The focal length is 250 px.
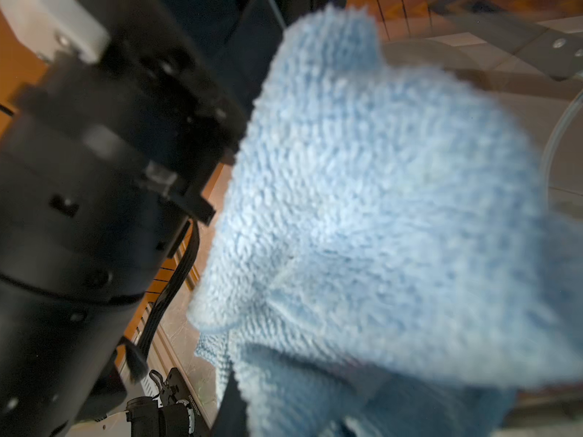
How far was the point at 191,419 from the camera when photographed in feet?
1.507

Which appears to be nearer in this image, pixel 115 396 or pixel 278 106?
pixel 278 106

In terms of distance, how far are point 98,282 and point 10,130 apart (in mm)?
41

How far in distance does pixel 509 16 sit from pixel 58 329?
412mm

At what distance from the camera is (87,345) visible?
6.4cm

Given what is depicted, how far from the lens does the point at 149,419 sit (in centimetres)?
39.7

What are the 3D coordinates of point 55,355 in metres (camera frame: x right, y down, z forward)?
(-0.063, 0.034, 0.059)

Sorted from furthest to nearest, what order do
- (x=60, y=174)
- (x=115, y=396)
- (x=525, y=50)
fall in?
(x=525, y=50) → (x=115, y=396) → (x=60, y=174)

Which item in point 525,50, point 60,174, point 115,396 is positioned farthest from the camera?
point 525,50

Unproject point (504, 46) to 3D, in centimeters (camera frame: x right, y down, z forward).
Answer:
(21.4, -16.4, 27.5)

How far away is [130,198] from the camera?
2.27 inches

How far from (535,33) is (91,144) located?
37.8cm

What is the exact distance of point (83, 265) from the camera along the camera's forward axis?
2.17 inches

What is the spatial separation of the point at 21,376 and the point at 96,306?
0.97 inches

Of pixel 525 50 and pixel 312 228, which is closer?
pixel 312 228

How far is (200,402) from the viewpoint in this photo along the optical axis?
1.548 ft

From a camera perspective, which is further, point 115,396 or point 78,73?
point 115,396

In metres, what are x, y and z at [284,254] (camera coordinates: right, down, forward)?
(-0.002, 0.008, 0.058)

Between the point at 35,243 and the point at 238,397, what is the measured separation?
0.060 metres

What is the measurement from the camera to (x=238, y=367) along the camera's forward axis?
63mm

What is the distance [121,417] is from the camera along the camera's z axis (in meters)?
0.356

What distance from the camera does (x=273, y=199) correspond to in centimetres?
5.3

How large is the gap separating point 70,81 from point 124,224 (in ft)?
0.111
